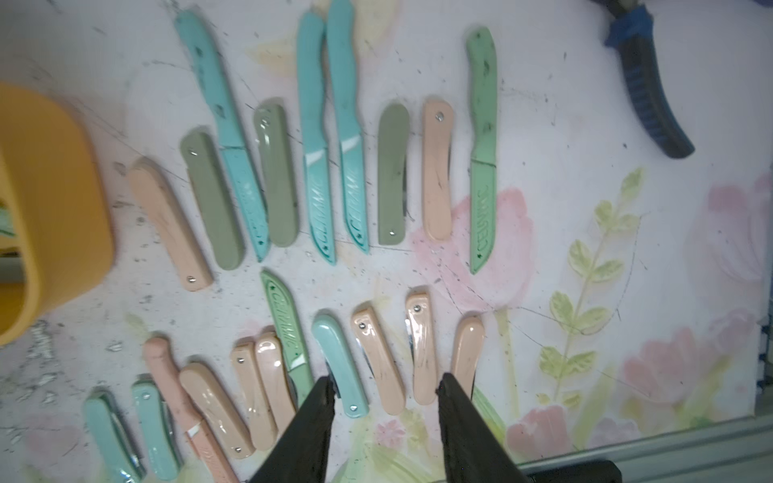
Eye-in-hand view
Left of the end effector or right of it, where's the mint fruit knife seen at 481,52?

right

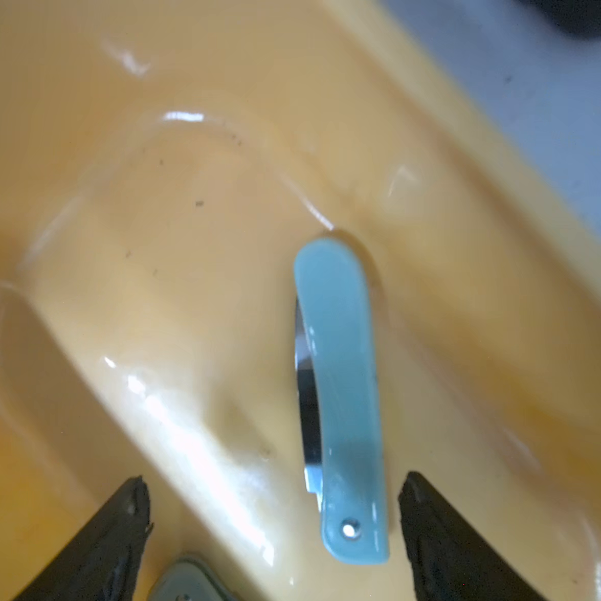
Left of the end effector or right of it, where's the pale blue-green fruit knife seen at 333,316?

right

